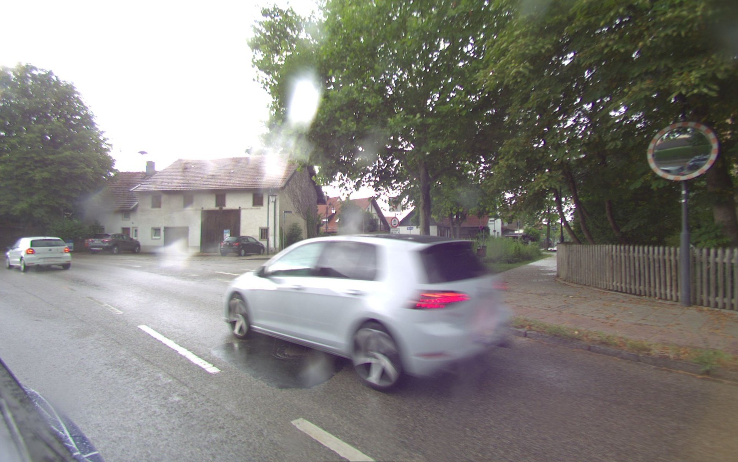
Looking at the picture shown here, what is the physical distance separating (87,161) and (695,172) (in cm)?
3675

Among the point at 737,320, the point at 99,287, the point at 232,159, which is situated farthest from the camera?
the point at 232,159

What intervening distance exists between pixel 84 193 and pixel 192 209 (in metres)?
8.45

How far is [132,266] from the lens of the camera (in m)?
19.4

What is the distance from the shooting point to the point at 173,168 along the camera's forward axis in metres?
37.6

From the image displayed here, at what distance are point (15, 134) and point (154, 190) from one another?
11201 millimetres

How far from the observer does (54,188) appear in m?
29.2

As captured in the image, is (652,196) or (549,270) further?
(652,196)

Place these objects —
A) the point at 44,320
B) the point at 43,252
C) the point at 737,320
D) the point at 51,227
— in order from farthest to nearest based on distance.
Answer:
the point at 51,227, the point at 43,252, the point at 44,320, the point at 737,320

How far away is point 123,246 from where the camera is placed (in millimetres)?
30063

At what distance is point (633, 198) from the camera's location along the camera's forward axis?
1033cm

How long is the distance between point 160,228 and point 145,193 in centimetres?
316

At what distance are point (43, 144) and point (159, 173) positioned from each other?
10342 mm

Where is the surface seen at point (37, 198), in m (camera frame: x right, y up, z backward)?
(-24.12, 2.24, -28.37)

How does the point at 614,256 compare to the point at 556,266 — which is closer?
the point at 556,266

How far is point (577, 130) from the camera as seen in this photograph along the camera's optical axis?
7.75 metres

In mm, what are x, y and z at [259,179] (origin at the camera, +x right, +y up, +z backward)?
(-8813, 4099, -32492)

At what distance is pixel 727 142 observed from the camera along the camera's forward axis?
248 inches

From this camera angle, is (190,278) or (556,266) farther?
(190,278)

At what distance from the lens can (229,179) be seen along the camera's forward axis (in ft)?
109

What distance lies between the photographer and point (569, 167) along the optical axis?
9.02 meters

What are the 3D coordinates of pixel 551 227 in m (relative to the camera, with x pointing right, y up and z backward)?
(21.06, 0.21, -42.93)

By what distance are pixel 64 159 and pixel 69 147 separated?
3.95 feet
